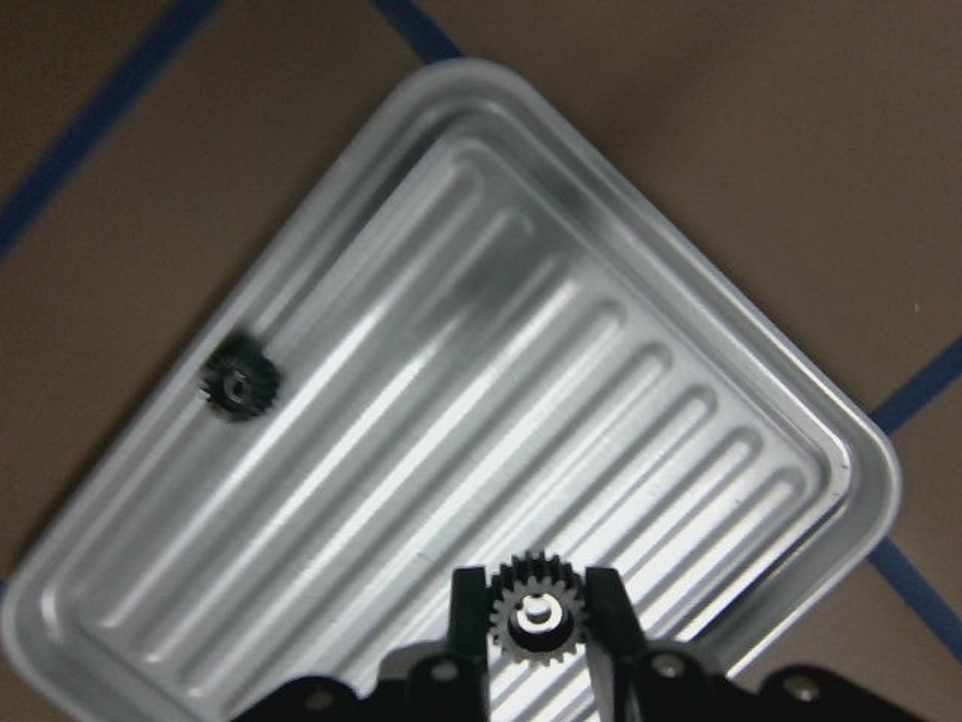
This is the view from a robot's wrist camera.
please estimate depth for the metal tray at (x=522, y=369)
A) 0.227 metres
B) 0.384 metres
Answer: A
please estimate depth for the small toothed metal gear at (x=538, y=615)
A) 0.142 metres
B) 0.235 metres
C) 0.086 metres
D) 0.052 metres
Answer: A
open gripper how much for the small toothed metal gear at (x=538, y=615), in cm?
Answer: 1.9 centimetres.
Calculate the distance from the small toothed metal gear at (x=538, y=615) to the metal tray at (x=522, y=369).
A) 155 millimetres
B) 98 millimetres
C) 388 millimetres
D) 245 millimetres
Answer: B
